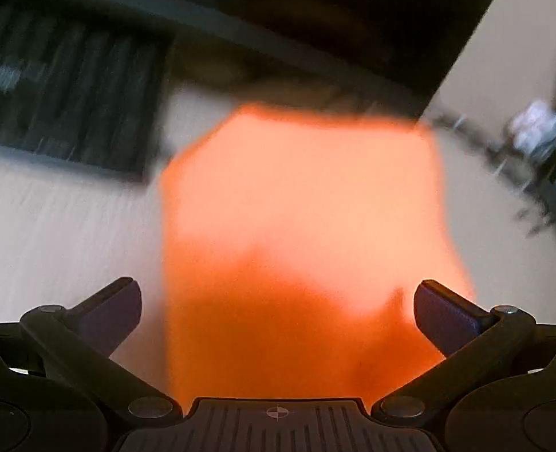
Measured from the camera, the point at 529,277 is 0.429 m away.
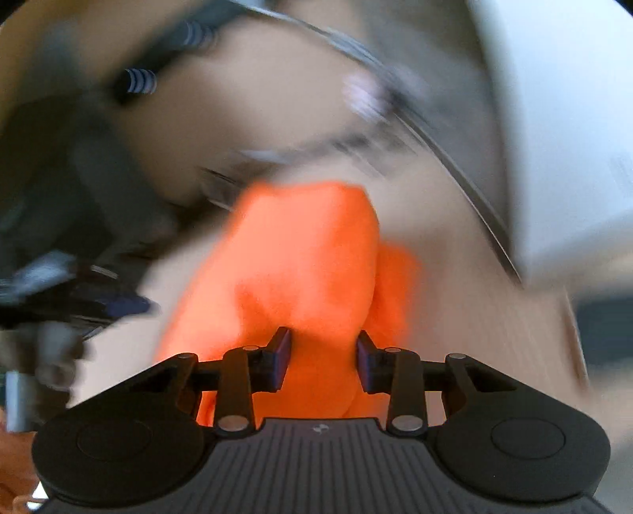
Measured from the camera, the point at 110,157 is 0.428 m away.
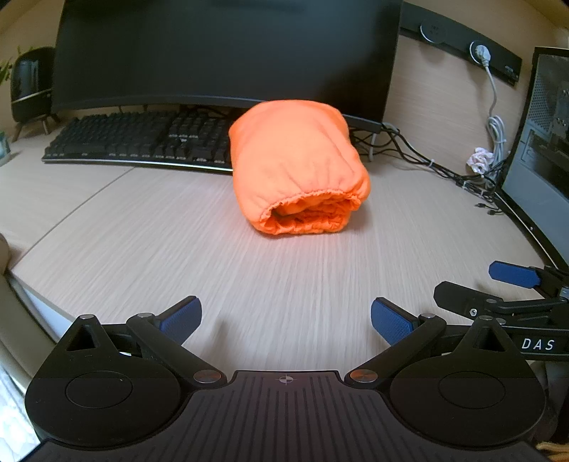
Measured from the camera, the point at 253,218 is 0.246 m away.
